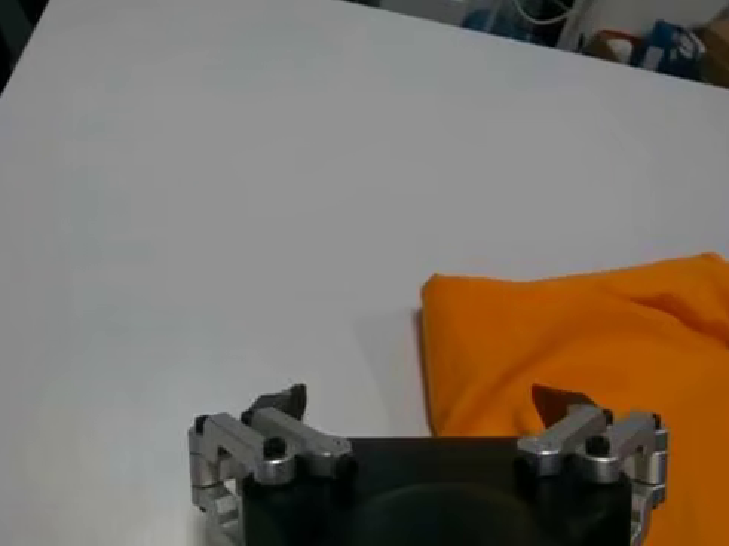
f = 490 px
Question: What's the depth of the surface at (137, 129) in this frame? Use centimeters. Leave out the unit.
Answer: 31.7

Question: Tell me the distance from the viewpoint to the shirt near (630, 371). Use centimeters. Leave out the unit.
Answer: 26.3

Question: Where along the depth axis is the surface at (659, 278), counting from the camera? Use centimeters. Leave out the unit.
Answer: 29.3

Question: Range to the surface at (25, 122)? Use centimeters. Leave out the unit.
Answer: 29.7

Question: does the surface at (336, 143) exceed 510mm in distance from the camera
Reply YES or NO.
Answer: NO.

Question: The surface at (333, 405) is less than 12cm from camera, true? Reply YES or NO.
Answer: NO.

